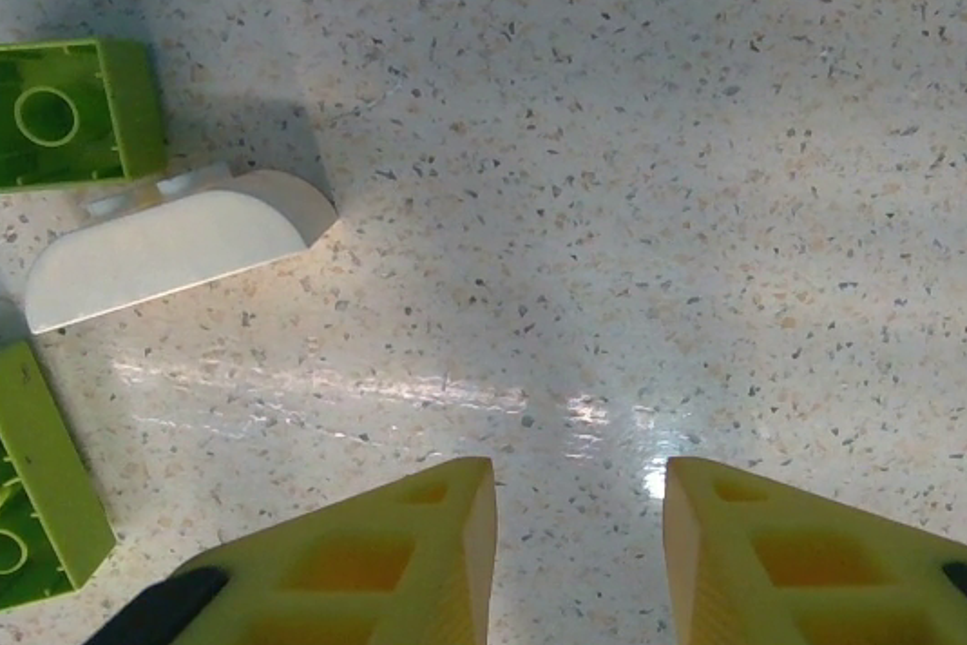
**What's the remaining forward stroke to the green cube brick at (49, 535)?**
5 centimeters.

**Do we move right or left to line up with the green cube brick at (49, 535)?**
Left.

